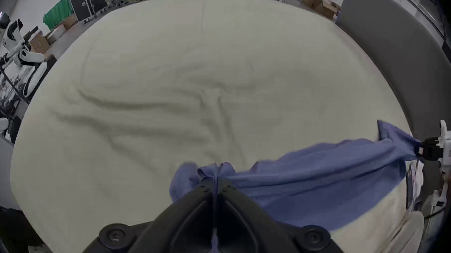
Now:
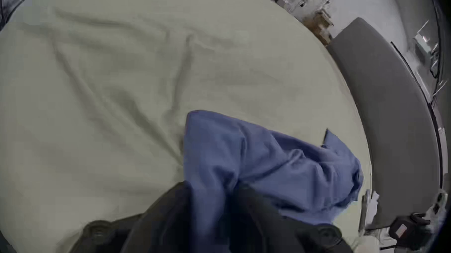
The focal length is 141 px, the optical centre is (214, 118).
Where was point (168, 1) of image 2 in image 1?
[183, 58]
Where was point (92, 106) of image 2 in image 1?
[170, 180]
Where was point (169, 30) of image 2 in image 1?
[199, 95]
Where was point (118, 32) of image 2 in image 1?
[160, 112]
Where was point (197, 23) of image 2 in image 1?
[218, 76]
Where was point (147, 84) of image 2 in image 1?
[203, 153]
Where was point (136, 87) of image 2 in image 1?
[196, 158]
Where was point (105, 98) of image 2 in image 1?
[177, 172]
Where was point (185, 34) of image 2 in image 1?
[213, 94]
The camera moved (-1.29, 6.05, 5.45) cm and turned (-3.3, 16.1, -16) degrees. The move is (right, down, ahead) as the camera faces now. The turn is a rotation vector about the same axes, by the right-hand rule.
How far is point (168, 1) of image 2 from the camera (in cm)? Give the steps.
Match in image 1: (183, 58)
Lens distortion: too large to triangulate
Depth ≈ 21.7 cm
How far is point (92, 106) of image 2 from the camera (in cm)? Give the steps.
Match in image 1: (170, 180)
Lens distortion: too large to triangulate
Depth ≈ 10.0 cm
